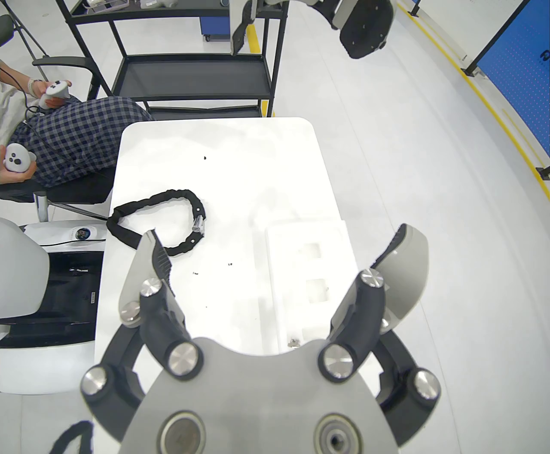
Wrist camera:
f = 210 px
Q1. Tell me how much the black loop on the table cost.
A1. I can't tell what it cost from the photo.

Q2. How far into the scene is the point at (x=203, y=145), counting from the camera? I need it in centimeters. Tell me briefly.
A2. About 60.4 cm.

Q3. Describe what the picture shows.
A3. A robot gripper hangs over a white table holding a black loop and a flat white object, with a seated person holding white controllers and a black shelf cart nearby.

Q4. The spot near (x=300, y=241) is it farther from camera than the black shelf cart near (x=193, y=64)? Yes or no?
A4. No

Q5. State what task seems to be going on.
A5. Someone seated with handheld controllers seems to be teleoperating a robot over a table of objects.

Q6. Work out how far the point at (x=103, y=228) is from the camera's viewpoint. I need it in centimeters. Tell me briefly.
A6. The point at (x=103, y=228) sits about 73.2 cm away.

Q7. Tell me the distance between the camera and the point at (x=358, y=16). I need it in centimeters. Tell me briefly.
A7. Maybe 15.4 cm.

